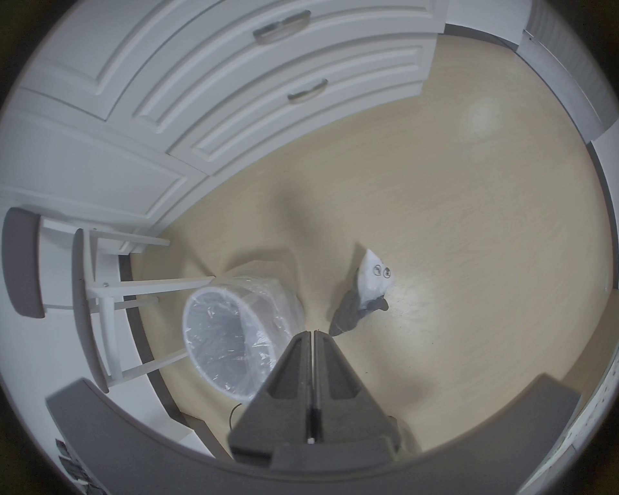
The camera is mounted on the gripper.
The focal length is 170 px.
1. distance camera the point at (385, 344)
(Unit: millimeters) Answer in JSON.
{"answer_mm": 396}
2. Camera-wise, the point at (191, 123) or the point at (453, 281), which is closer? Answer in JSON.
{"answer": "point at (191, 123)"}
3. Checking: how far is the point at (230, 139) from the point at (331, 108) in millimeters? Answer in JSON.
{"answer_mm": 314}
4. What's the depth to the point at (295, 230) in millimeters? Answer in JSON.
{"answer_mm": 486}
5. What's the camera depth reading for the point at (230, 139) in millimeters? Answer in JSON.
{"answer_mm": 396}
